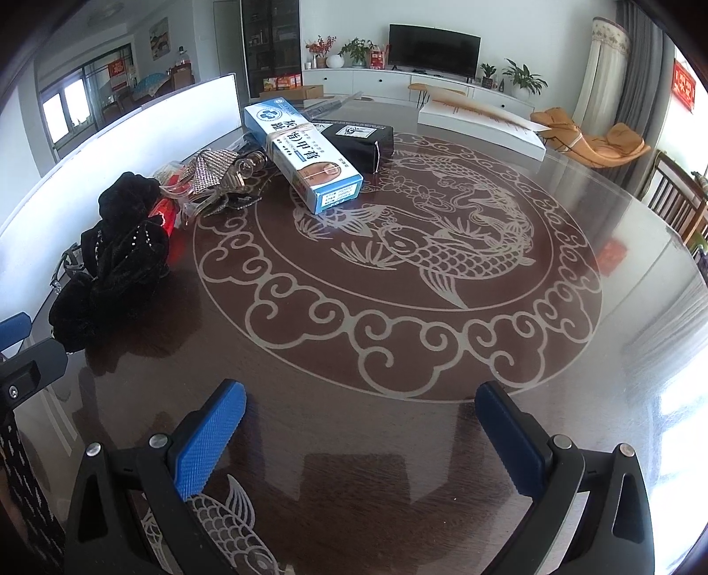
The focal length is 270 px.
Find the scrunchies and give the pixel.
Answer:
(119, 261)

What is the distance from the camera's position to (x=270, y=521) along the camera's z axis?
0.260ft

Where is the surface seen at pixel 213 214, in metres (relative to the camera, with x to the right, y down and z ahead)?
(-0.121, -0.073, 0.195)

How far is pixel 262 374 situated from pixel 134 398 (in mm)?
81

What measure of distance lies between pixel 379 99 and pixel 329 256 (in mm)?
2955

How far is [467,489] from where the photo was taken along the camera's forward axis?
8.8 centimetres

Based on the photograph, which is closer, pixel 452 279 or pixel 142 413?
pixel 142 413

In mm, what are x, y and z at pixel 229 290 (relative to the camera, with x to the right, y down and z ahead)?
(-76, -7, 147)

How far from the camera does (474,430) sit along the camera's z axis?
10.4cm

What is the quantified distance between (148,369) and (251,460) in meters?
0.080

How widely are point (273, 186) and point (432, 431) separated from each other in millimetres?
221

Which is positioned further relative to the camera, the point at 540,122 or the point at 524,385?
the point at 540,122

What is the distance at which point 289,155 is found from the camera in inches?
6.99

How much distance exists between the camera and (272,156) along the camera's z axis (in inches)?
7.60

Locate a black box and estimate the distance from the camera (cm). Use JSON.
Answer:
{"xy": [358, 139], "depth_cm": 20.8}

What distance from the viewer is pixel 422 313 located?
140mm

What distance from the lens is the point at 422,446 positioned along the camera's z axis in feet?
0.330

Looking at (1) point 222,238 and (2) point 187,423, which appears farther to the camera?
(1) point 222,238

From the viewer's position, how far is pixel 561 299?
0.484 feet
